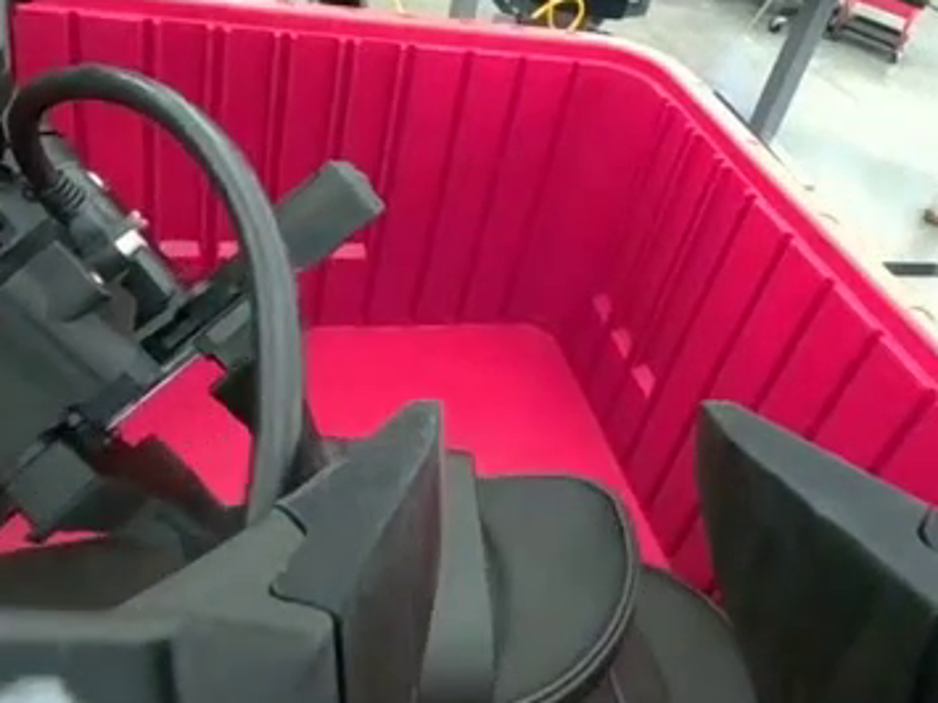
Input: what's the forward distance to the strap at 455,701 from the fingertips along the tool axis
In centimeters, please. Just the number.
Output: 11.6
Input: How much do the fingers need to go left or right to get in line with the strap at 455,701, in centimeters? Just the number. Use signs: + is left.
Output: 2.1
